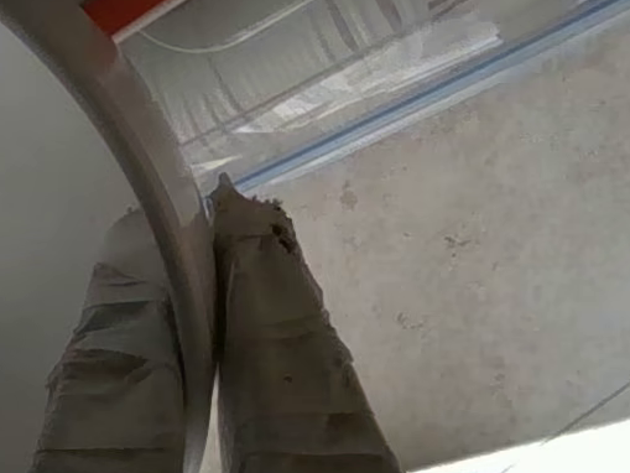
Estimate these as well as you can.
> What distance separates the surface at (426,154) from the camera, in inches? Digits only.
27.0
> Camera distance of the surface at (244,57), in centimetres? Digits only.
38.0
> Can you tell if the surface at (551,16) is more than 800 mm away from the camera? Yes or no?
no
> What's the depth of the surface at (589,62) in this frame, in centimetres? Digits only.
64.3
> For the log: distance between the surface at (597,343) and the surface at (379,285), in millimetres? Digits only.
175
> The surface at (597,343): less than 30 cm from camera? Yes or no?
no
